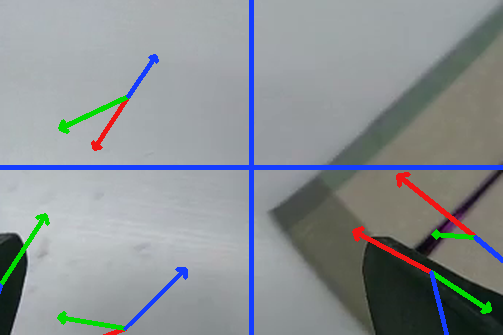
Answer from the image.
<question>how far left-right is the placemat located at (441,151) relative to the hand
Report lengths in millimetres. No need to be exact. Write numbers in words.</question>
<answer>one hundred fifty millimetres to the right</answer>
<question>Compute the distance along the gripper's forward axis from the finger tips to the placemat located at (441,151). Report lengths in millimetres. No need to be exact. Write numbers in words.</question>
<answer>one hundred sixty-seven millimetres</answer>
